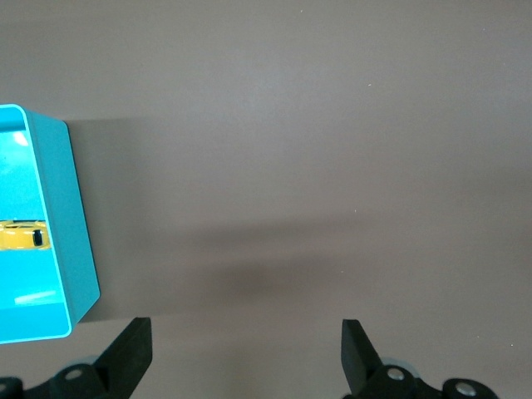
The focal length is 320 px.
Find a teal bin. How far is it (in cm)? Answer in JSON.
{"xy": [48, 283], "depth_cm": 54.5}
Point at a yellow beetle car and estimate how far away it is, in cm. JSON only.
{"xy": [19, 234], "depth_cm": 48.3}
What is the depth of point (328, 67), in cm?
49.3
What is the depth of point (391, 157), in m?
0.518
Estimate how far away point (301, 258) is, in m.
0.545
